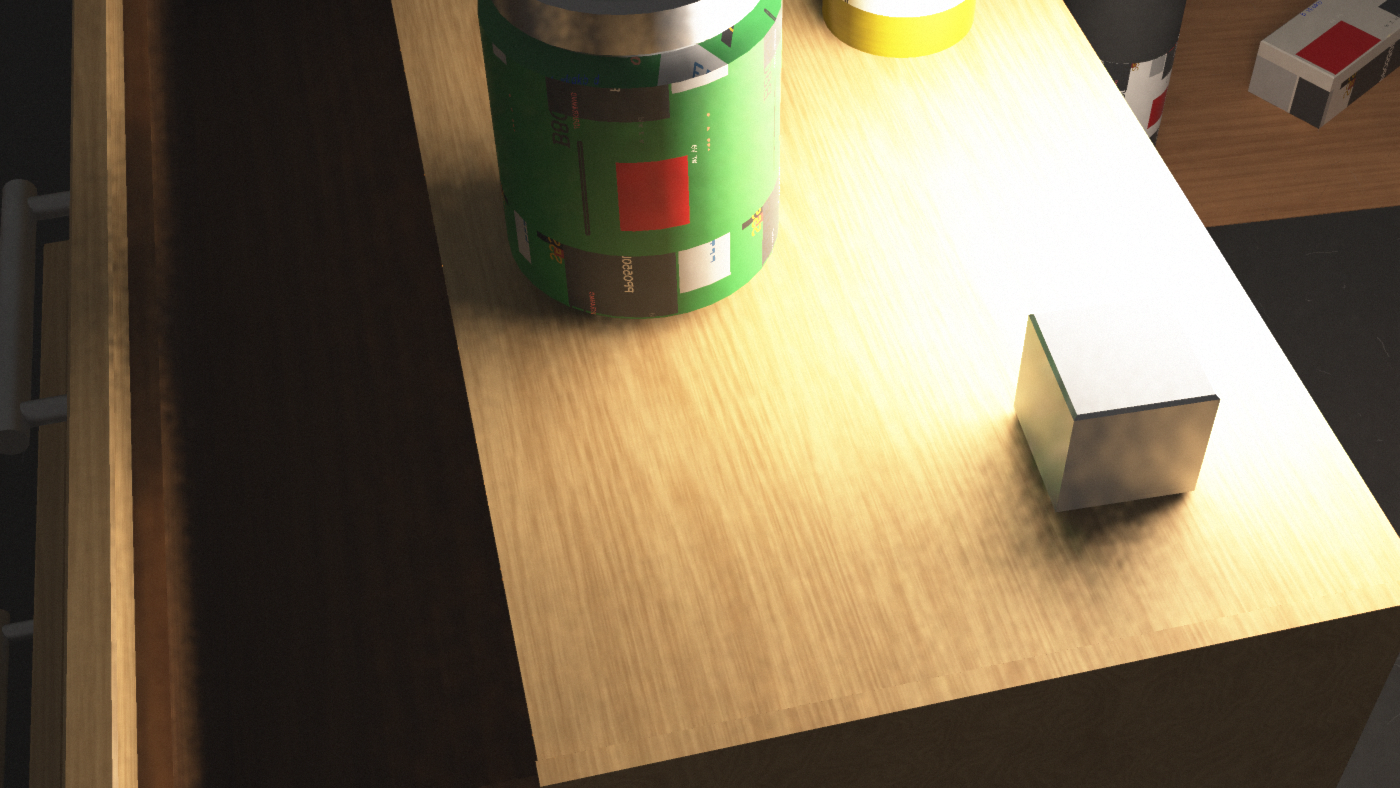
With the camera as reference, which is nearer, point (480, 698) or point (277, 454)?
point (480, 698)

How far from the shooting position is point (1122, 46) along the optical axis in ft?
2.908

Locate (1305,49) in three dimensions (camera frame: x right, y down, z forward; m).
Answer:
(0.346, -0.197, 1.025)

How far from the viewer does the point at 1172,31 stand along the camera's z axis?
0.890m

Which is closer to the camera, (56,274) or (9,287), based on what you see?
(9,287)

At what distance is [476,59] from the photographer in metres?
0.548

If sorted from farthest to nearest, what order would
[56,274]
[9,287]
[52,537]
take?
[56,274], [52,537], [9,287]

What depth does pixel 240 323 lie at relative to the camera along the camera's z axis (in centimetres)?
62.3

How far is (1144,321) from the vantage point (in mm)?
419

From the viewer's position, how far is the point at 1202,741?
430 millimetres

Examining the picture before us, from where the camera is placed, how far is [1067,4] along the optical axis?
89.7 centimetres

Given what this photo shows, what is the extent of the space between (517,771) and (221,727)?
82 mm

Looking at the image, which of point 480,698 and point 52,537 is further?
point 52,537

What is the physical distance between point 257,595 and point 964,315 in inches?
9.12

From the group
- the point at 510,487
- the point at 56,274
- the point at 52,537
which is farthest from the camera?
the point at 56,274

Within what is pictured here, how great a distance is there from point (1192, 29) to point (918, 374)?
72.5 centimetres

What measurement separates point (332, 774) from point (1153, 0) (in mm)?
574

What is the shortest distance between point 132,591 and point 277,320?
0.193 meters

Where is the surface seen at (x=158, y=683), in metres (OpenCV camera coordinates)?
(-0.129, 0.069, 0.429)

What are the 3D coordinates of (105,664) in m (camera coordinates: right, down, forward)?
(-0.136, 0.062, 0.411)

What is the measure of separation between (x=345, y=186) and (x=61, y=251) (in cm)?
22.6

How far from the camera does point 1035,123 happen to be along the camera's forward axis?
522 millimetres

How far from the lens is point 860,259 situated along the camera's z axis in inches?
19.07
